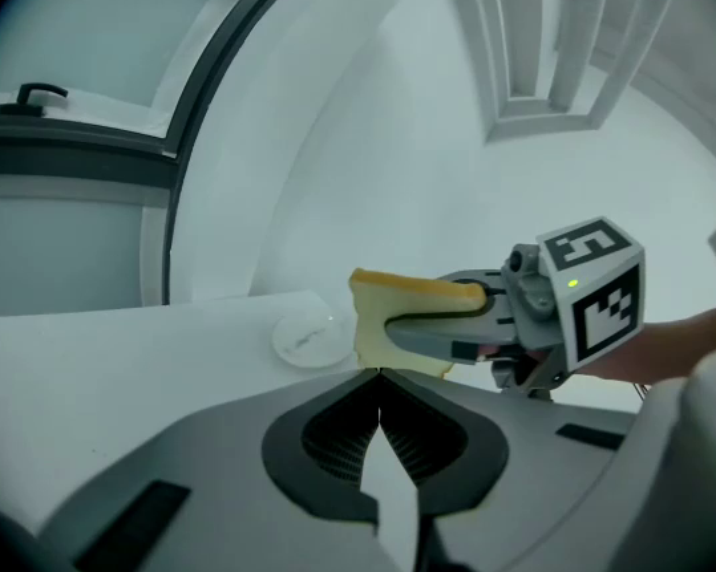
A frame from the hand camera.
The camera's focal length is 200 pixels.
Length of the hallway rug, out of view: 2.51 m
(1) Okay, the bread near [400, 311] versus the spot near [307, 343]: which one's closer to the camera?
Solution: bread
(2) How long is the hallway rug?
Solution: 2.51 m
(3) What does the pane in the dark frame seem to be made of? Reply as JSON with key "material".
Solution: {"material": "glass"}
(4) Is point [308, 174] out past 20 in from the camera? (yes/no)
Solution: no
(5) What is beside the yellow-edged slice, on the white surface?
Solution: A round white object is next to it on the white surface.
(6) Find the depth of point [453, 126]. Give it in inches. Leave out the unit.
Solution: 20.4
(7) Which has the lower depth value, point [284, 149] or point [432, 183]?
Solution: point [284, 149]
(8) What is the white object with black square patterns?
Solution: It is a hand-held gripper with fiducial markers on it.
